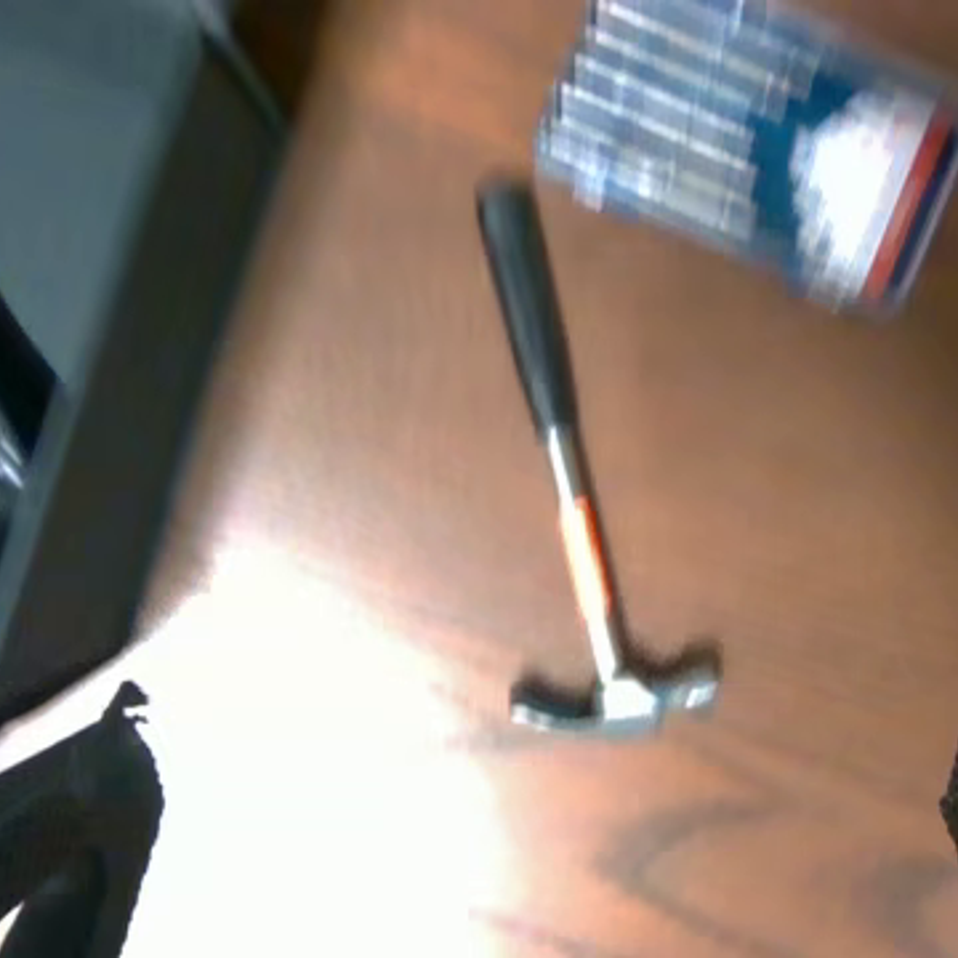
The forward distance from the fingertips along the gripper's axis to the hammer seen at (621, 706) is 16cm.
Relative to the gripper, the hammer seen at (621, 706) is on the right.
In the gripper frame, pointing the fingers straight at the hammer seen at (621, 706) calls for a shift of 2cm to the right and 12cm down.
